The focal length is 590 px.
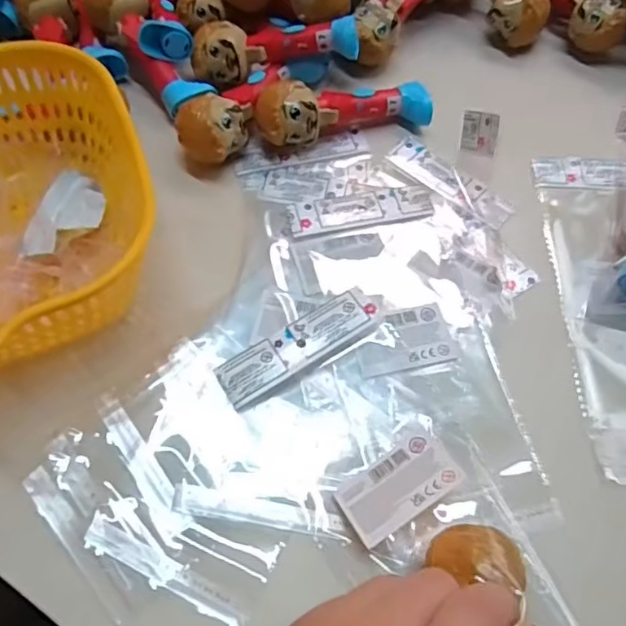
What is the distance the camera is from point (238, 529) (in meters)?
0.307

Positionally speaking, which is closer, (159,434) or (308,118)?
(159,434)

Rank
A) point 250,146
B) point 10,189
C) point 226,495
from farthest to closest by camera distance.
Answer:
point 250,146, point 10,189, point 226,495

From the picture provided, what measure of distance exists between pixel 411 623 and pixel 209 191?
1.006ft

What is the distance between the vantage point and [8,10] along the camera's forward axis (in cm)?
48.1

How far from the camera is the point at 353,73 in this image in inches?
18.93

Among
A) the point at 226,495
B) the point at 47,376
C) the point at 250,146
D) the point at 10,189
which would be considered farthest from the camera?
the point at 250,146

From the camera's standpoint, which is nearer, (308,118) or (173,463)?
(173,463)

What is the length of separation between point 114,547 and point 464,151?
0.340 metres

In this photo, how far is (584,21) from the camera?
466 mm

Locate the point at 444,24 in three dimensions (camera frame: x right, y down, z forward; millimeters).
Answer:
(115, -251, 515)

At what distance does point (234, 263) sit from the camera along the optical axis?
38.8 centimetres

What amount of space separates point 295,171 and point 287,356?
0.154 m

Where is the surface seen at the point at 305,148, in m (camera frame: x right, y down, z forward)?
(-0.005, -0.122, 0.439)

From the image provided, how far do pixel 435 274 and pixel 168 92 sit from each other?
0.234 metres

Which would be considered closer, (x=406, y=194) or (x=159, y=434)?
(x=159, y=434)

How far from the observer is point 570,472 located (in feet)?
1.060

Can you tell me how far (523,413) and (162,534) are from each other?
0.210 meters

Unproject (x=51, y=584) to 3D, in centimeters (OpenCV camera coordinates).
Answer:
(-13.1, 13.6, 29.8)

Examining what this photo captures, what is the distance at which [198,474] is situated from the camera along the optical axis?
1.051 feet

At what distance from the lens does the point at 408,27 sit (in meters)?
0.509

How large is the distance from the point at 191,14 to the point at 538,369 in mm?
367

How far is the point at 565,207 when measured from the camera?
41.3cm
